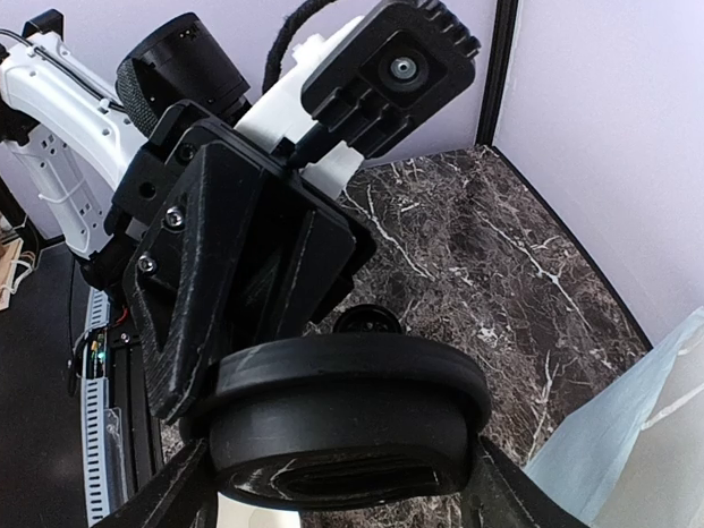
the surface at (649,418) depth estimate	17cm
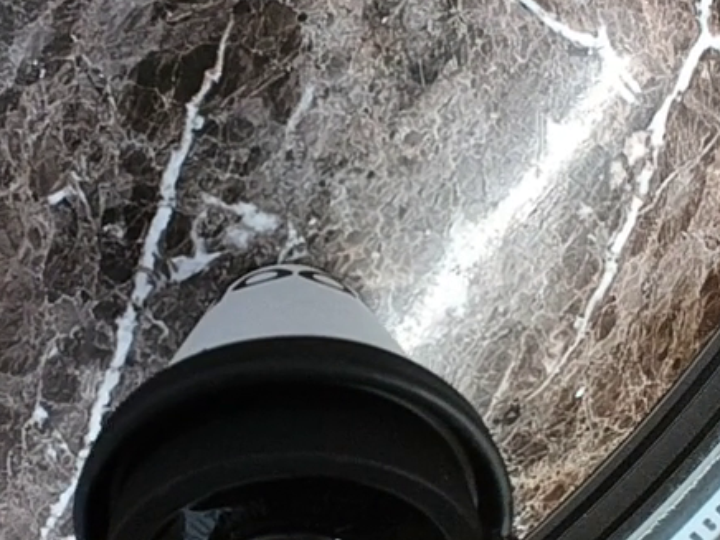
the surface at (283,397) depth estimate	9cm
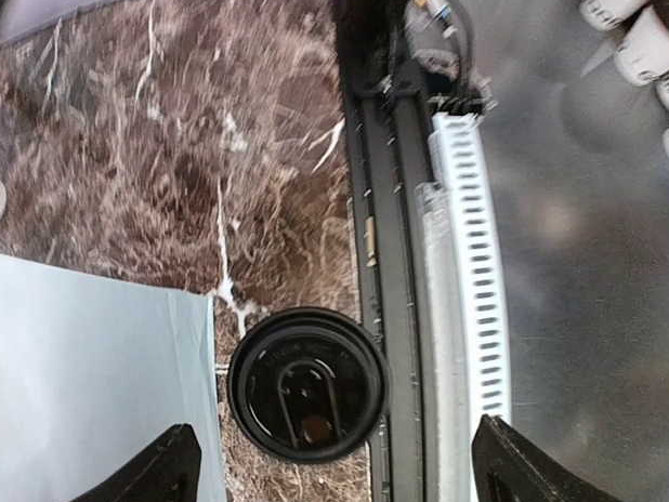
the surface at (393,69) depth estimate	34cm
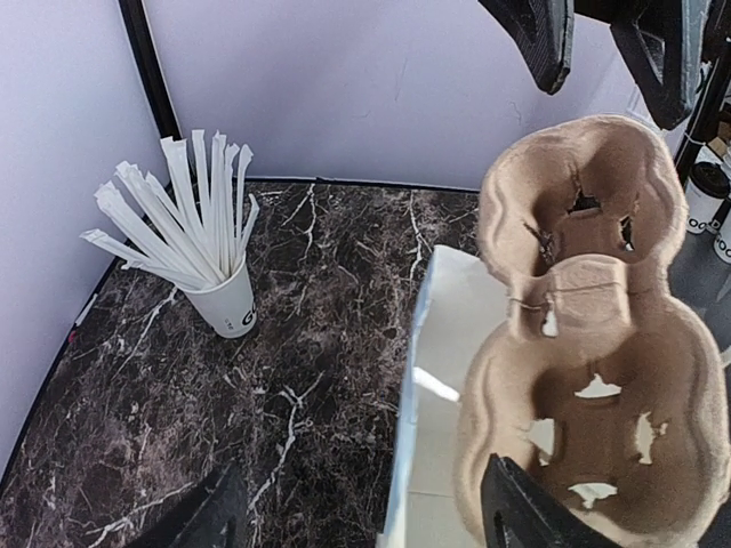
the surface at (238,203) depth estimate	37cm
